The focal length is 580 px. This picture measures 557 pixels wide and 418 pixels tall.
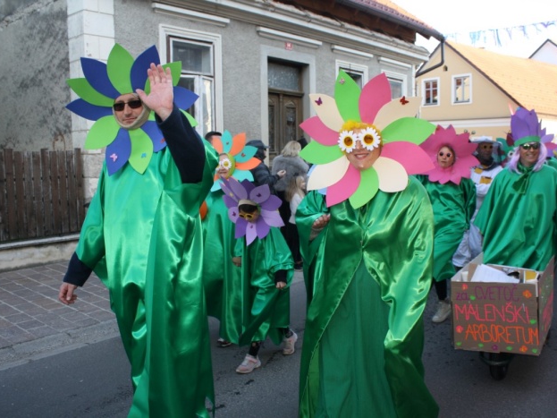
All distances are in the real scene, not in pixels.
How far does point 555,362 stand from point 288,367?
85.1 inches

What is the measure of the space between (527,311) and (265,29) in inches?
328

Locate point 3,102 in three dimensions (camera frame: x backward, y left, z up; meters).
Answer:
(-10.94, 5.21, 2.01)

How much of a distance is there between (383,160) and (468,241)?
486 centimetres

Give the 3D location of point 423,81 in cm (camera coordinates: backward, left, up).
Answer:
(-3305, -831, 734)

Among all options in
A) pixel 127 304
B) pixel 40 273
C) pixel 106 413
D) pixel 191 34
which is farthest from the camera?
pixel 191 34

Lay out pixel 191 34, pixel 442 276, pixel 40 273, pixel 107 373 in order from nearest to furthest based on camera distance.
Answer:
pixel 107 373
pixel 442 276
pixel 40 273
pixel 191 34

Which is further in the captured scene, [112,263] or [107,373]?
[107,373]

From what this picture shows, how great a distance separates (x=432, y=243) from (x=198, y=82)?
772 centimetres

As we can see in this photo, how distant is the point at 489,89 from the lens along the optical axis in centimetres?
2989

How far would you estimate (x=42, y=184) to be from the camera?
332 inches

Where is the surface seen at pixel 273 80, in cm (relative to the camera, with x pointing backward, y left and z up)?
(-1160, 11, 259)

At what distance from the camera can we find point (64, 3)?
8737mm

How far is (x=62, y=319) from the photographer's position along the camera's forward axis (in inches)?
227

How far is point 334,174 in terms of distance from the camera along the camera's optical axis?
311 cm

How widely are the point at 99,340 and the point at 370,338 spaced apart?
3243mm

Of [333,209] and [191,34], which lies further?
[191,34]

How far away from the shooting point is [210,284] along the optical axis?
4.65 m

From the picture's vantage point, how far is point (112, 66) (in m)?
2.94

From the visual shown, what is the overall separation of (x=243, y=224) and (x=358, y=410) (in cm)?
203

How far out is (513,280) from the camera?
4233 mm

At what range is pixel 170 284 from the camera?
2.65 m

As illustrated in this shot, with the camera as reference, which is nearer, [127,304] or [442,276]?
[127,304]
